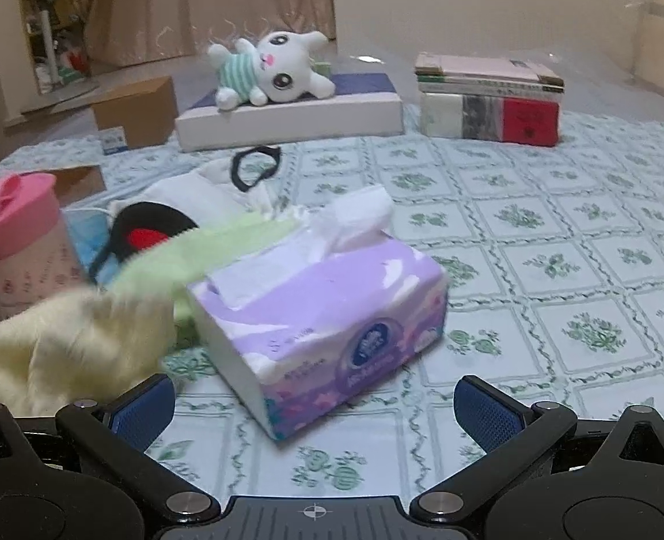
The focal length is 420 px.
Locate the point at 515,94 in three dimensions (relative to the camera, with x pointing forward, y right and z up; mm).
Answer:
(573, 281, 265)

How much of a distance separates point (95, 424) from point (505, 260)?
0.352 m

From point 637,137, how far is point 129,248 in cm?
86.4

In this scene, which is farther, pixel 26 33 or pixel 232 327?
pixel 26 33

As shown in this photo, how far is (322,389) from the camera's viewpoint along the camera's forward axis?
22.3 cm

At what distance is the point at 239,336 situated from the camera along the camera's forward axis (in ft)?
0.688

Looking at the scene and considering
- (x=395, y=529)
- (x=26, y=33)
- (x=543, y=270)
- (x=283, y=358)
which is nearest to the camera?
(x=395, y=529)

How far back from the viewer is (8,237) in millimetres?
222

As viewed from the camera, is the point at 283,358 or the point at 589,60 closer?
the point at 283,358

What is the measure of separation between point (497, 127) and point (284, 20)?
1.749m

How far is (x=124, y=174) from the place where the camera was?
597mm

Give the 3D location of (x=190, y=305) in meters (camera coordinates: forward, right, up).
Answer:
(0.261, -0.089, -0.022)

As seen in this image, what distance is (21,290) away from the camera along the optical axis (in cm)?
24.2

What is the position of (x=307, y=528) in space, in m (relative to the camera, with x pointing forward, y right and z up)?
(0.051, -0.003, -0.035)

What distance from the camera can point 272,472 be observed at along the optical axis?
0.705 ft

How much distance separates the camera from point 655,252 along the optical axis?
0.354 meters

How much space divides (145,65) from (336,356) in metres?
2.228

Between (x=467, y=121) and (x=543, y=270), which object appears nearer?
(x=543, y=270)

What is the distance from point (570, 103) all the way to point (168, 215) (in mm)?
907

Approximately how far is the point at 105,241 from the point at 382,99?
45.8cm

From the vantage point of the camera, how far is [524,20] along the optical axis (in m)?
1.251

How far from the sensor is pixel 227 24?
1.914 m

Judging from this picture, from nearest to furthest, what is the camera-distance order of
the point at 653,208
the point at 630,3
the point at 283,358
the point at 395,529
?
1. the point at 395,529
2. the point at 283,358
3. the point at 653,208
4. the point at 630,3
